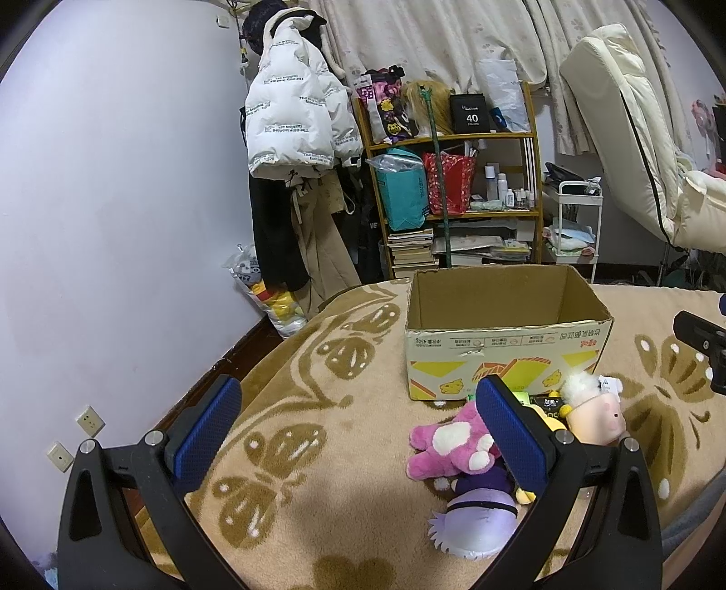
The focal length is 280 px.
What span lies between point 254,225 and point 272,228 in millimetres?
95

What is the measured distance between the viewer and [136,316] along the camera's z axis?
29.98 inches

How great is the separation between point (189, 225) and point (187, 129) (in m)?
0.426

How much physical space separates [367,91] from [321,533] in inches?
47.87

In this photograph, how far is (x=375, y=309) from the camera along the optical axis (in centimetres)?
56.2

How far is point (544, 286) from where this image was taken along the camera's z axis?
348mm

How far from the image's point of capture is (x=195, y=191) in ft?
3.098

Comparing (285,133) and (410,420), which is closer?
(410,420)

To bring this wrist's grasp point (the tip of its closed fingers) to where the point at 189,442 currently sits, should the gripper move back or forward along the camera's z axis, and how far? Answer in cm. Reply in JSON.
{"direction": "back", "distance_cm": 6.8}

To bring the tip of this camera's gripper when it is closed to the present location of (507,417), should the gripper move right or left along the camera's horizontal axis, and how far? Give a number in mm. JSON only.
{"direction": "right", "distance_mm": 50}

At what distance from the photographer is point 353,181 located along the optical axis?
4.043ft

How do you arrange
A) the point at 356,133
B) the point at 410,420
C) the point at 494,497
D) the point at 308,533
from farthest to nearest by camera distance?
the point at 356,133
the point at 410,420
the point at 308,533
the point at 494,497

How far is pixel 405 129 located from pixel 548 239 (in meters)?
0.720

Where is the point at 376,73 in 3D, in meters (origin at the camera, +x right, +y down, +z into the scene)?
(0.065, -0.832, 0.803)

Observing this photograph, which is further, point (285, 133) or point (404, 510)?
point (285, 133)

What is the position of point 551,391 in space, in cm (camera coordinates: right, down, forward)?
(23.9, 11.8, 27.3)

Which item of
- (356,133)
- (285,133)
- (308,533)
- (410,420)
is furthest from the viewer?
(356,133)

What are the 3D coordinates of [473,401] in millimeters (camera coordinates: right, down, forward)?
(112, 104, 246)

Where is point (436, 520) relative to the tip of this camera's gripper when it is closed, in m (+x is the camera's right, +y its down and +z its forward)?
(0.069, 0.164, 0.052)

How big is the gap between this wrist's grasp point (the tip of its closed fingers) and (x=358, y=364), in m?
0.303

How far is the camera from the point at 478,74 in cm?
78.1

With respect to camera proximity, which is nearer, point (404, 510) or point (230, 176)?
point (404, 510)

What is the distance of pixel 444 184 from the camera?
3.274 feet

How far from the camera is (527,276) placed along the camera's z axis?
0.350 m

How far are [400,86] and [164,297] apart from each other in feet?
4.050

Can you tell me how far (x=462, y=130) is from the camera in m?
0.891

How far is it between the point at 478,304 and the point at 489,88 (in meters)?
0.960
